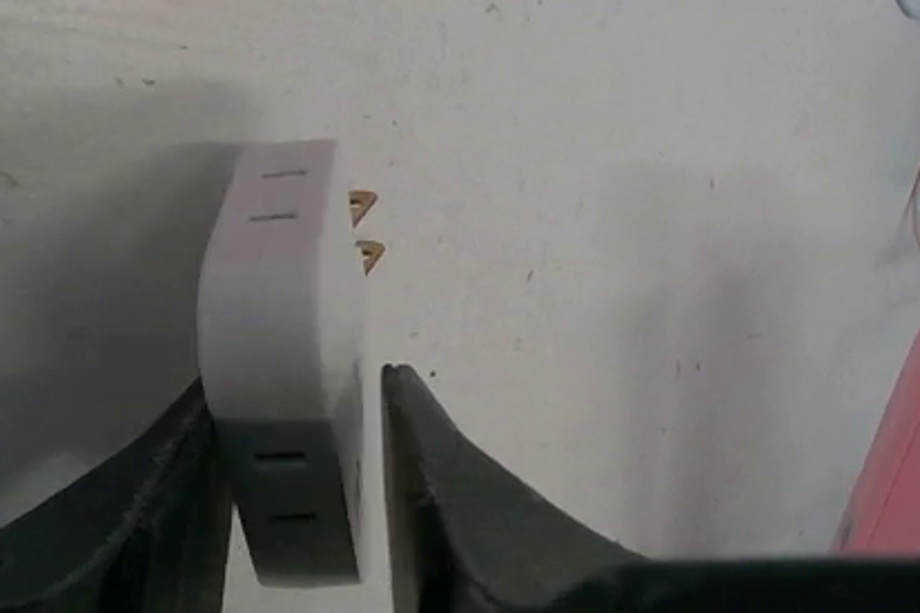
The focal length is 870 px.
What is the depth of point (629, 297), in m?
0.268
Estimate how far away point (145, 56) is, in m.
0.146
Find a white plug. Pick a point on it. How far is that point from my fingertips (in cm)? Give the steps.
Where the fingertips would meet: at (313, 376), depth ≈ 14.8 cm
White plug: at (281, 279), depth ≈ 11.2 cm
Ahead = object depth - fingertip depth = 11.2 - 14.8 = -3.6 cm
Right of the fingertips ≈ -0.2 cm
Down from the fingertips ≈ -1.8 cm
Straight-line distance = √(ahead² + right² + down²) = √((-3.6)² + (-0.2)² + (-1.8)²) = 4.0 cm
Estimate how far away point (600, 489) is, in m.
0.276
